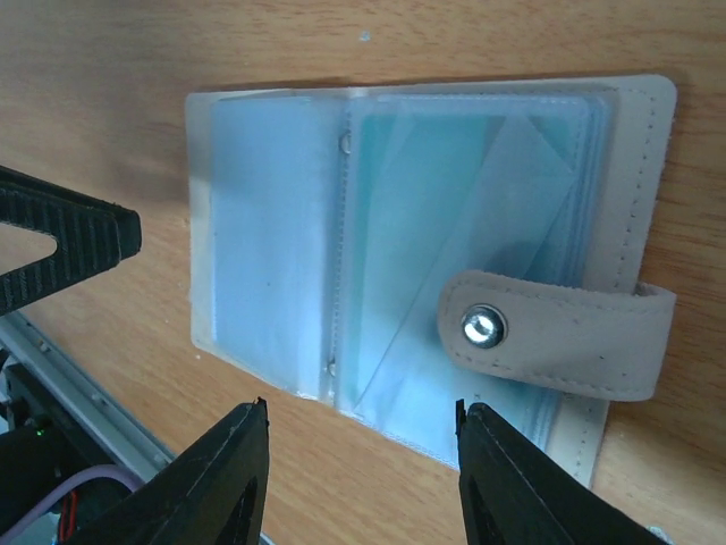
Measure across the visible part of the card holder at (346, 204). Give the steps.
True span ≈ 10.0 cm
Opposite edges: (430, 85), (439, 459)
Span in pixels = √((439 - 430)² + (459 - 85)²) = 374 px
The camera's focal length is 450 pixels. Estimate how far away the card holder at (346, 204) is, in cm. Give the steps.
Distance = focal length × true span / span in pixels = 450 × 10.0 / 374 = 12.0 cm
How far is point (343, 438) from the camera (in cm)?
15.7
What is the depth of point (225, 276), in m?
0.175
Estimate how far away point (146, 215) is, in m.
0.214
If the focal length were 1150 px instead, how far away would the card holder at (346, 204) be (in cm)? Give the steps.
Distance = focal length × true span / span in pixels = 1150 × 10.0 / 374 = 30.7 cm
